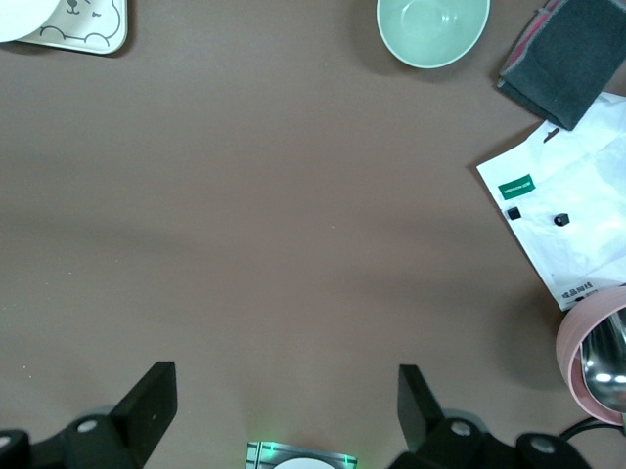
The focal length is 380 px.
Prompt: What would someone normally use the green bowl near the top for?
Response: Holding or serving food

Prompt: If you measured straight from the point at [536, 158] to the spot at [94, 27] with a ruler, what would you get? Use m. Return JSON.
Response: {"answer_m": 0.588}

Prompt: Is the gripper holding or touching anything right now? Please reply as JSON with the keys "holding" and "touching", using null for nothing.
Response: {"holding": null, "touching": null}

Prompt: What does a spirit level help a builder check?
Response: Whether a surface is level or plumb

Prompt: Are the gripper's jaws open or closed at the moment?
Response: Open

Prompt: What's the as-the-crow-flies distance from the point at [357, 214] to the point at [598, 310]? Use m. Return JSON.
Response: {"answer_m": 0.334}

